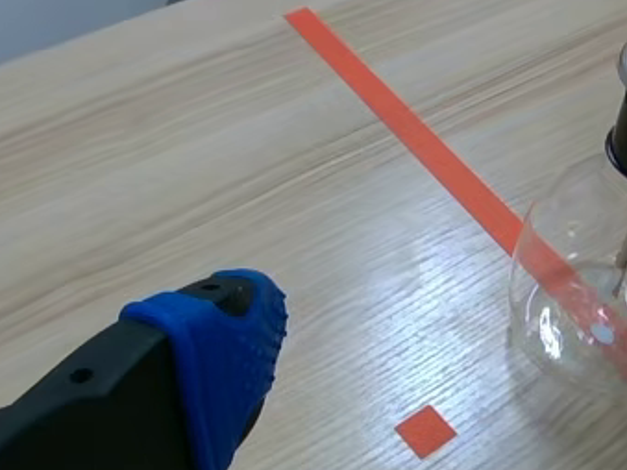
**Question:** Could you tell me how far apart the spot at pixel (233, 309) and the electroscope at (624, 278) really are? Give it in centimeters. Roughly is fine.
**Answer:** 19 centimeters.

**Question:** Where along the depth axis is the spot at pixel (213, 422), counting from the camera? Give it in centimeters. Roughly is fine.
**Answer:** 11 centimeters.

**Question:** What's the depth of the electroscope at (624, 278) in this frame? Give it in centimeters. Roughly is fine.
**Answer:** 26 centimeters.

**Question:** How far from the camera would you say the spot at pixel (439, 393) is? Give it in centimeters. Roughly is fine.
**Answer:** 33 centimeters.

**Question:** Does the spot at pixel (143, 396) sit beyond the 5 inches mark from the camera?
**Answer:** No.

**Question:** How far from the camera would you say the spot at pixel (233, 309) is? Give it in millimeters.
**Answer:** 114 millimeters.

